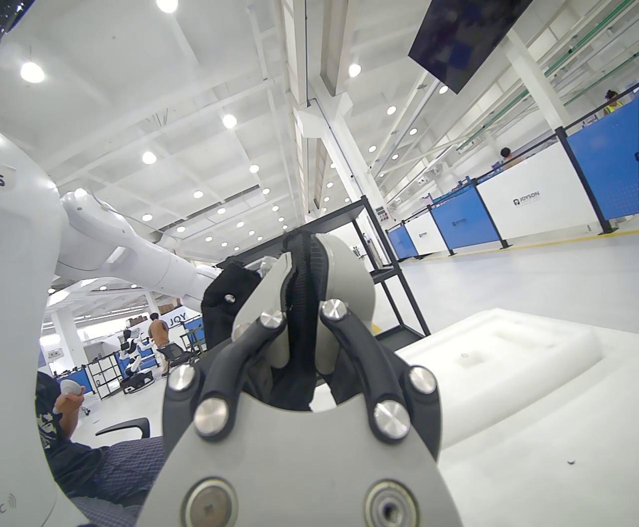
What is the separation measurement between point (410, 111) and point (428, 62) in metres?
2.400

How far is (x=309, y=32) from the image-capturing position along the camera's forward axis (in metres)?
3.166

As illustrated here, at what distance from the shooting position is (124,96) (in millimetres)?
3189

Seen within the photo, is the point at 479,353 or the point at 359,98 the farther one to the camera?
the point at 359,98

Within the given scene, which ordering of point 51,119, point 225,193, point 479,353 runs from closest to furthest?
point 479,353, point 51,119, point 225,193

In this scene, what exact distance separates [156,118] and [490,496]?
5005 mm

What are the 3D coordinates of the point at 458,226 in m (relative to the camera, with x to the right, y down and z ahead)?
(2.477, -0.467, 3.834)

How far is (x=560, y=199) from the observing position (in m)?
2.339

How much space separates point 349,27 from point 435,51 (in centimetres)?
128.7

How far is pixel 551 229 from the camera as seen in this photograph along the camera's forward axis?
2550 millimetres

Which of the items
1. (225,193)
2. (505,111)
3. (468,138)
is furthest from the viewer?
(225,193)

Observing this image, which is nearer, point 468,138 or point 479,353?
point 479,353

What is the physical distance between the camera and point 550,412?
0.259m

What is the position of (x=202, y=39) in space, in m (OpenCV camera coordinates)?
(-1.386, -2.856, 2.988)

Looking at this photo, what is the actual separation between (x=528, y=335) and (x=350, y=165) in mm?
3752

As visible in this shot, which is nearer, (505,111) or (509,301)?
(509,301)

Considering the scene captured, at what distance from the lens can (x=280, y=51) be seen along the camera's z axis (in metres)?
3.489

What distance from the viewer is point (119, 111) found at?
10.979ft

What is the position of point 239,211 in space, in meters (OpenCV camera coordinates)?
(-1.848, -1.158, 6.437)

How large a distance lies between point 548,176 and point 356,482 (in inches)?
140.79

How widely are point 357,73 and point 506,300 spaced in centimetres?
397.5

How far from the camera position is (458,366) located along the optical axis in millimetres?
388

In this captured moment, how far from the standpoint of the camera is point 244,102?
404.7 centimetres
